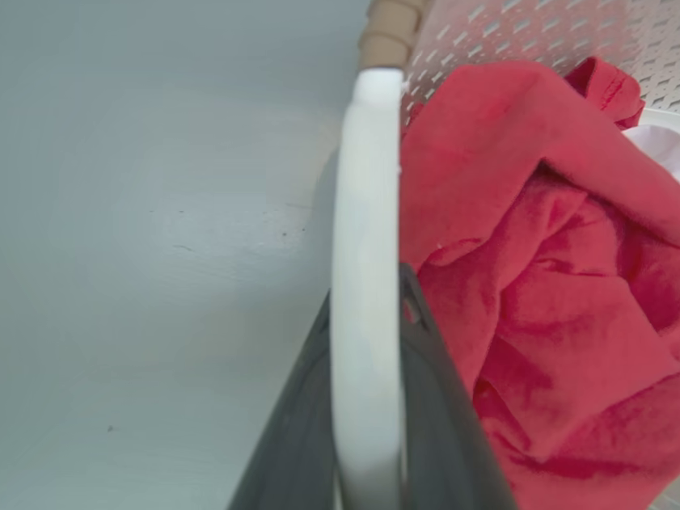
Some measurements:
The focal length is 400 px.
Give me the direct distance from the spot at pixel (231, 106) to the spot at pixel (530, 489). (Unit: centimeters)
approx. 21.9cm
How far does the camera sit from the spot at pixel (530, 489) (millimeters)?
approx. 117mm
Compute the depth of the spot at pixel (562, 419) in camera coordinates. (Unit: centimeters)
approx. 11.0cm
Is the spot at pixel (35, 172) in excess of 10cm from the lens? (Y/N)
Y
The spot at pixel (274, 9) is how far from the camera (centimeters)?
approx. 21.6cm
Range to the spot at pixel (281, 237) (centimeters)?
approx. 22.5cm
